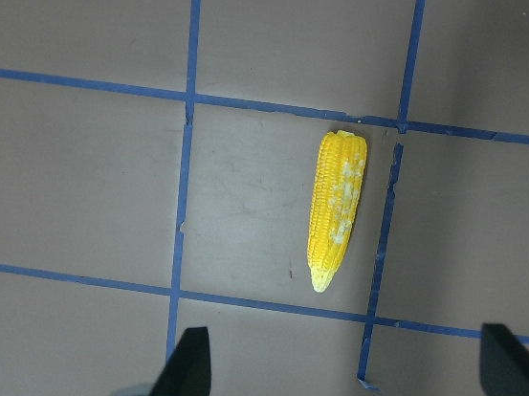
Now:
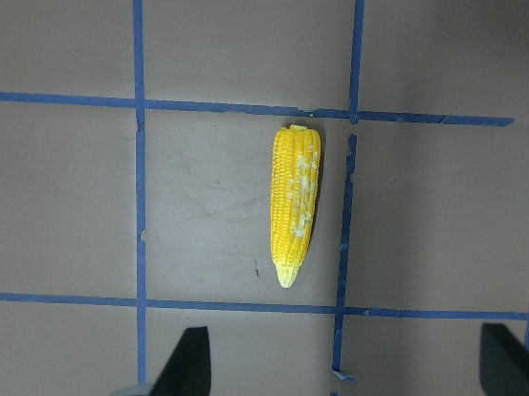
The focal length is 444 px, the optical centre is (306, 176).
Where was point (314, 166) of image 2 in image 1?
[358, 174]
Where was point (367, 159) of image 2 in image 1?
[412, 170]
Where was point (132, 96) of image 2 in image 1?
[183, 89]
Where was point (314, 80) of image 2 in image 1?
[365, 87]
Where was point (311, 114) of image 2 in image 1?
[359, 120]
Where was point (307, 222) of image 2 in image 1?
[346, 229]
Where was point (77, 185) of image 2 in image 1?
[123, 172]
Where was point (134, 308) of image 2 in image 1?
[167, 297]
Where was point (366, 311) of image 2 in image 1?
[397, 323]
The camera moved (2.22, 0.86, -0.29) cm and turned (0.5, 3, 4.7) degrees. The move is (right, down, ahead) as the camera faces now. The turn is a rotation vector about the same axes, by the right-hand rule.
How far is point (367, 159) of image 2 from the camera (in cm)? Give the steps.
Same point in image 1: (412, 170)
Lens distortion: small
With the camera's turn undone = (412, 170) rotated by (-0.5, -3, -4.7) degrees = (387, 166)
Shift in x = 387 - 367 = 20 px
Pixels from centre = 387 - 306 = 81 px
Depth = (focal length * move right - pixels from centre * move ahead) / shift = (444 * 2.22 - 81 * (-0.29)) / 20 = (985.68 - (-23.49)) / 20 = 1009.17 / 20 = 50.5 cm
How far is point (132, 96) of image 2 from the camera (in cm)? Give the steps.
Same point in image 1: (183, 89)
Lens distortion: small
With the camera's turn undone = (183, 89) rotated by (-0.5, -3, -4.7) degrees = (151, 103)
Shift in x = 151 - 132 = 19 px
Pixels from centre = 151 - 306 = -155 px
Depth = (focal length * move right - pixels from centre * move ahead) / shift = (444 * 2.22 - (-155) * (-0.29)) / 19 = (985.68 - 44.95) / 19 = 940.73 / 19 = 49.5 cm
